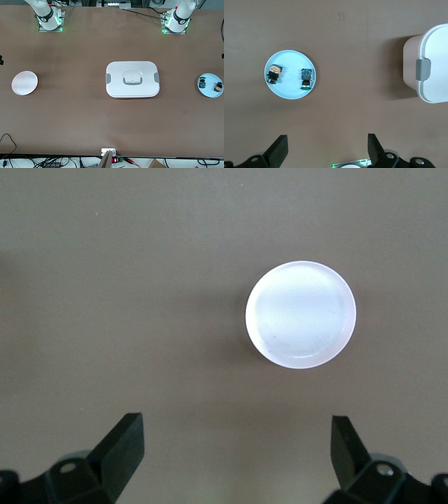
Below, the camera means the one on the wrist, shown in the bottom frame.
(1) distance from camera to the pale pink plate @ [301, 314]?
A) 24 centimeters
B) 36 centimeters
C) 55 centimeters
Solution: C
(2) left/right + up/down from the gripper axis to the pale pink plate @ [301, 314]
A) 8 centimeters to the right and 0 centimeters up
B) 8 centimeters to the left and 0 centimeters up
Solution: A
